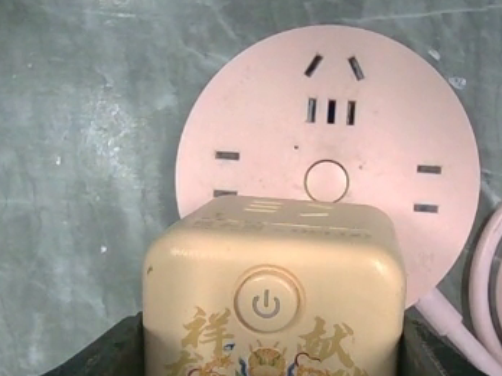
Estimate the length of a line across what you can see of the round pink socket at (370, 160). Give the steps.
True size ≈ 9.5 cm
Edge pixels: (202, 94), (476, 202)
Size in the image = sqrt((476 - 202)^2 + (202 - 94)^2) = 295 px
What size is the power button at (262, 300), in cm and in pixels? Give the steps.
True size ≈ 1.3 cm
Edge pixels: (235, 300), (299, 300)
Size in the image = 299 - 235 = 64 px
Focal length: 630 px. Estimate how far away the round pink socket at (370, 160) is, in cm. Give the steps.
Depth = focal length * true size / size in the image = 630 * 9.5 / 295 = 20.3 cm
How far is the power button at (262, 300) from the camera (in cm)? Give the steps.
Depth = focal length * true size / size in the image = 630 * 1.3 / 64 = 12.8 cm
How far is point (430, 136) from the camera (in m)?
0.201
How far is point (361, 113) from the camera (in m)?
0.200
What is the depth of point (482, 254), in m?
0.231
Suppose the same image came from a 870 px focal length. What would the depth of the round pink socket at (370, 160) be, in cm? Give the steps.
Depth = focal length * true size / size in the image = 870 * 9.5 / 295 = 28.0 cm
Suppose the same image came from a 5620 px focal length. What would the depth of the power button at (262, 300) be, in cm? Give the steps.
Depth = focal length * true size / size in the image = 5620 * 1.3 / 64 = 114.2 cm
